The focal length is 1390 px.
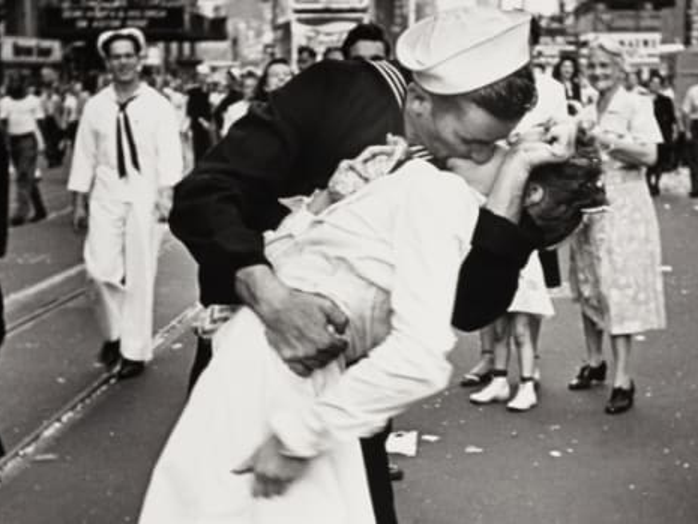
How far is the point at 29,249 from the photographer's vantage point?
1531 cm

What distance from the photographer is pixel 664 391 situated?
8.04 metres

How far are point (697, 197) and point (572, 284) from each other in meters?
14.9

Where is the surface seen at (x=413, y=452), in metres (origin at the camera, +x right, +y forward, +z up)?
(0.31, 6.71, -0.92)

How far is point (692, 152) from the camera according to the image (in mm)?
22838

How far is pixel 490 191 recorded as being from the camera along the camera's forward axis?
2627 millimetres

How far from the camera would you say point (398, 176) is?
2422 mm

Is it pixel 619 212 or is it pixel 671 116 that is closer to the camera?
pixel 619 212

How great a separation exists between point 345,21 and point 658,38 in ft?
52.4

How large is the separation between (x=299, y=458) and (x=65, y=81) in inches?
1935

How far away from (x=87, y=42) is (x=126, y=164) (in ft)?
143

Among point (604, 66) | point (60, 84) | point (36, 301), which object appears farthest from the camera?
point (60, 84)

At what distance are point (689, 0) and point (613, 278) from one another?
37004 mm

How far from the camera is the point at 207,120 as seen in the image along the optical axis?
89.4ft

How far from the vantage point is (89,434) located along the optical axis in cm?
708

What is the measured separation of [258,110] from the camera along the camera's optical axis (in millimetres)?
3056

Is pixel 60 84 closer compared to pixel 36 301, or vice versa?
pixel 36 301

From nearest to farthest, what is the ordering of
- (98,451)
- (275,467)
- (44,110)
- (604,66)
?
(275,467) → (98,451) → (604,66) → (44,110)

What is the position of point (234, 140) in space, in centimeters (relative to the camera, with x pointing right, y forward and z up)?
(-25, 301, 26)

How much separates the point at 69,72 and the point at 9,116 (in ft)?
103

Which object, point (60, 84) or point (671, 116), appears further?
point (60, 84)

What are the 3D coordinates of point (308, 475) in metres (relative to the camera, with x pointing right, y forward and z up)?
(-0.07, 2.38, -0.36)

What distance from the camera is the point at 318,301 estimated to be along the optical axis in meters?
2.41
